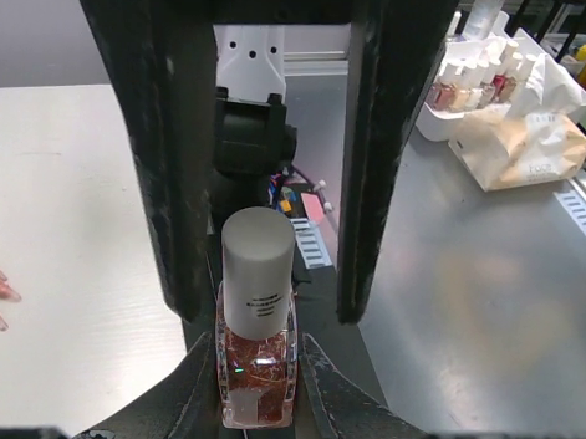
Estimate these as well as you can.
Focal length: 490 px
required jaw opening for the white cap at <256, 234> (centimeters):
1.5
